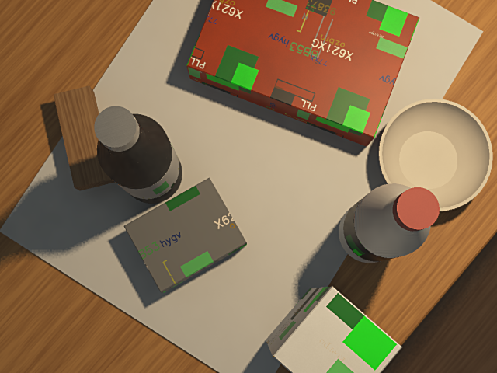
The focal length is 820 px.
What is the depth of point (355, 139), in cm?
80.3
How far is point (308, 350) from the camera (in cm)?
58.3
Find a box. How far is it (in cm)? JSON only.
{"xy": [185, 235], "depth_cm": 76.9}
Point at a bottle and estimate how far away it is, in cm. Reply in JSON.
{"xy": [137, 155], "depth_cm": 62.9}
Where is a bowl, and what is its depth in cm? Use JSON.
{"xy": [437, 151], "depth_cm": 81.1}
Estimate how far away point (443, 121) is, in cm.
80.7
